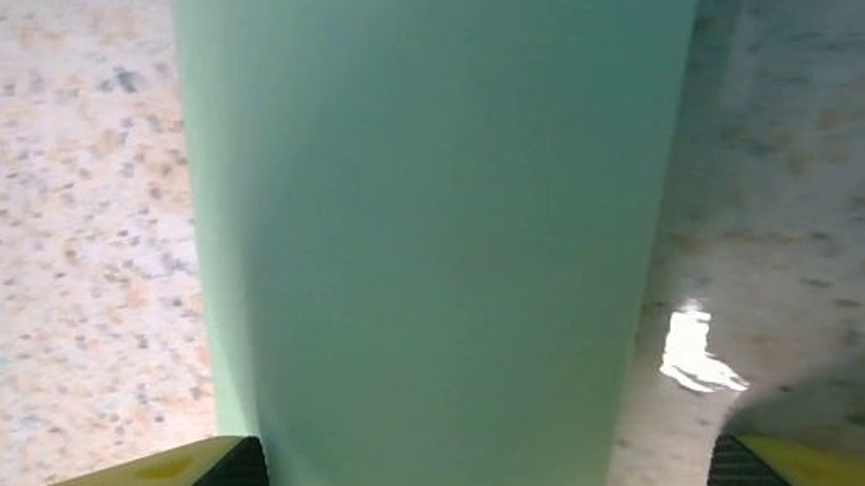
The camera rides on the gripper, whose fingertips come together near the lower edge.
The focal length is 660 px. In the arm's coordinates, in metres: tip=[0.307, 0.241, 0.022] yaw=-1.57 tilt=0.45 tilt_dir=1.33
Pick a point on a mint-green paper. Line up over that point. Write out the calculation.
Mint-green paper: at (433, 9)
Where the gripper would land: (493, 460)
Offset right in the image ≈ -0.004 m
Offset up in the image ≈ 0.062 m
Image right, in the arm's axes = (cos(yaw), sin(yaw)) = (cos(-1.57), sin(-1.57)) = (0.001, -1.000)
Image up, in the arm's axes = (-sin(yaw), cos(yaw)) = (1.000, 0.001)
Move = offset right × image right + offset up × image up = -0.004 × (0.001, -1.000) + 0.062 × (1.000, 0.001) = (0.062, 0.004) m
New position = tip + move = (0.307, 0.241) + (0.062, 0.004) = (0.369, 0.245) m
Distance to move = √(0.062² + 0.004²) = 0.062 m
Already lined up (within 0.02 m)? 0.062 ≥ 0.02, so no
